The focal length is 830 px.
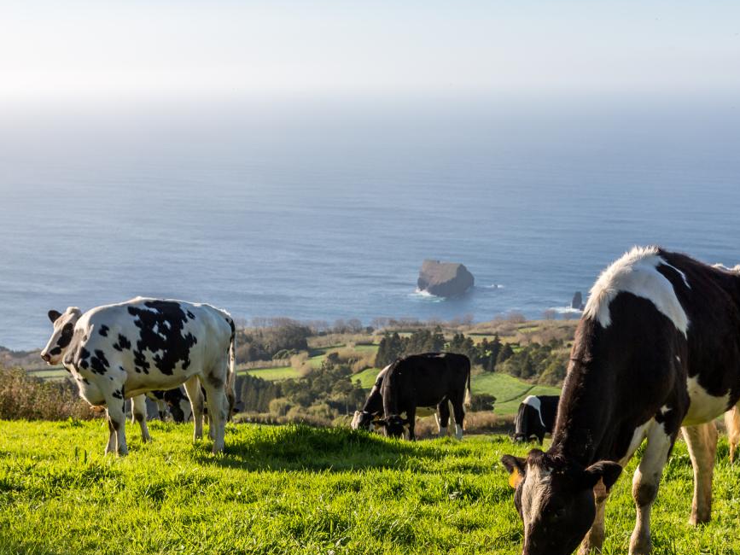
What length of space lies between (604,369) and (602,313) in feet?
1.82

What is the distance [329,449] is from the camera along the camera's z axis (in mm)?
12601

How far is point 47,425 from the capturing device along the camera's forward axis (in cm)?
1445

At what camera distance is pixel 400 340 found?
3036 inches

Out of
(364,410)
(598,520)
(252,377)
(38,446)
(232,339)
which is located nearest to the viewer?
(598,520)

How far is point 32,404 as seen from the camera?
16.9 m

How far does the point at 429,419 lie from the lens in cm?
3849

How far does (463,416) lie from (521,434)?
146 inches

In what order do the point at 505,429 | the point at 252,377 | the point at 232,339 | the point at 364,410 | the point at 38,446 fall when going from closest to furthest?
the point at 38,446 → the point at 232,339 → the point at 364,410 → the point at 505,429 → the point at 252,377

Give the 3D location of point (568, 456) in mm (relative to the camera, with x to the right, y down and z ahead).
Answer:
(1417, 1280, 5922)

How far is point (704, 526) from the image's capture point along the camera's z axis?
801cm

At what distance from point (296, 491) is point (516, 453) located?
167 inches

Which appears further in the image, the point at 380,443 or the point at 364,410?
the point at 364,410

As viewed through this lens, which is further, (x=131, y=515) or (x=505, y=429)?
(x=505, y=429)

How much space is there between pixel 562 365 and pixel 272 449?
46396 millimetres

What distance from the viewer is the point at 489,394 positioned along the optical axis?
155ft

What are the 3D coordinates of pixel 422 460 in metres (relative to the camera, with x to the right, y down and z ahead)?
(0.74, 2.55, 11.56)

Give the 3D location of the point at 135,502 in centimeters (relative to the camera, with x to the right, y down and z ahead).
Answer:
(-241, 231, 859)

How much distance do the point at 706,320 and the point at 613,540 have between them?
7.06 ft

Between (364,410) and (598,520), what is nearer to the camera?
(598,520)

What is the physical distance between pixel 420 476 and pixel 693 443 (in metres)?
3.11

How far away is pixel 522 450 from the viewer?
1258 cm

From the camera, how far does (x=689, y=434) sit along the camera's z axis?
8.36 m
